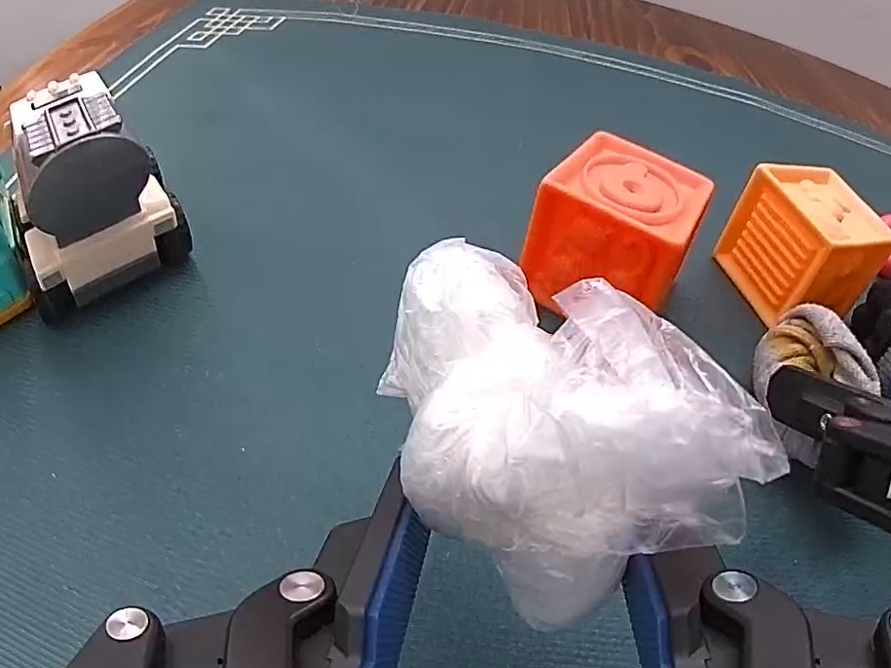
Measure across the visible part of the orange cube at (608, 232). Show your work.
Real size ~ 5.5 cm
Endpoints: (535, 200), (680, 265)
Size in pixels = sqrt((680 - 535)**2 + (265 - 200)**2) = 159 px
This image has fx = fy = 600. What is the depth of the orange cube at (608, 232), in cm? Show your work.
Distance from the camera = focal length * real size / size in pixels = 600 * 5.5 / 159 = 20.8 cm
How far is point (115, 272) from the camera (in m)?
0.18
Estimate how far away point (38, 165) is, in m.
0.14
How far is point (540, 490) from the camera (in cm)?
8.9
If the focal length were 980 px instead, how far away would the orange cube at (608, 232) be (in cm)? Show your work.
Distance from the camera = focal length * real size / size in pixels = 980 * 5.5 / 159 = 33.9 cm
